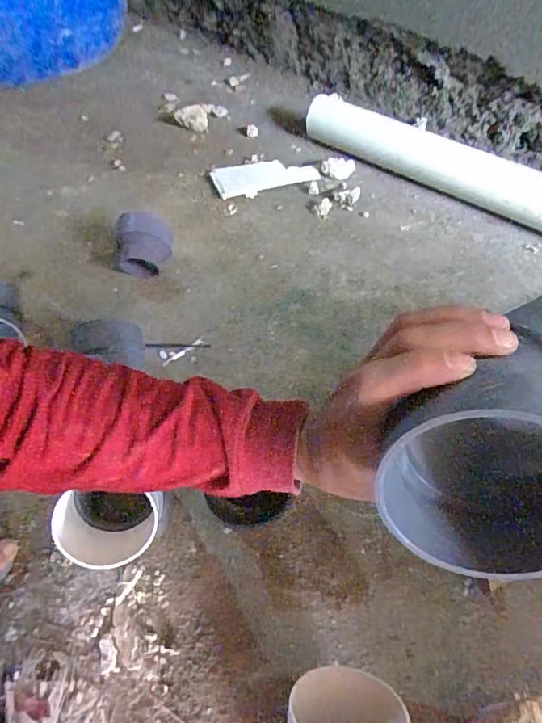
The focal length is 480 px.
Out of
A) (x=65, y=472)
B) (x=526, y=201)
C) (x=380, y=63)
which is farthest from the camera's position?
(x=380, y=63)

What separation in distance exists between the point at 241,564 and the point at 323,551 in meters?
0.096

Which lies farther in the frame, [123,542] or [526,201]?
[526,201]

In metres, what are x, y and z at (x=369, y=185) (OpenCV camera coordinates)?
(0.216, -0.378, 1.060)

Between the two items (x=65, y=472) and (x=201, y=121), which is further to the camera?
(x=201, y=121)

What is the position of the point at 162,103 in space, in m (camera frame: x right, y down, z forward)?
(-0.278, -0.666, 1.312)

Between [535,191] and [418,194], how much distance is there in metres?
0.236

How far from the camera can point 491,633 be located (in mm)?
483

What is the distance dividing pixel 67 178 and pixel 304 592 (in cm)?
109.0

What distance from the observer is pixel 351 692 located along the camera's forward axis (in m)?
0.353

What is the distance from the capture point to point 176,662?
1.567ft

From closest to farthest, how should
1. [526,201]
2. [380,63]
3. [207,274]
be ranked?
1. [207,274]
2. [526,201]
3. [380,63]

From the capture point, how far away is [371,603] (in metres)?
0.506

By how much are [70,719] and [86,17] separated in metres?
1.689

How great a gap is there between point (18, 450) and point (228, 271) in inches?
24.73

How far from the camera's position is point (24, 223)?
3.477 ft

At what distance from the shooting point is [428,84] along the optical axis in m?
1.188

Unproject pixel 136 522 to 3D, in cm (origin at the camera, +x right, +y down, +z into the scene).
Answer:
(-14.6, 17.8, 52.2)

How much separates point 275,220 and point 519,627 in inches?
31.92

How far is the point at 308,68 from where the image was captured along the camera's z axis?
4.599 feet

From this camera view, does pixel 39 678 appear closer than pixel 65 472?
No

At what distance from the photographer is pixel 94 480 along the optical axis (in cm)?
34.6

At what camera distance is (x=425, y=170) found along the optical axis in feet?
3.565
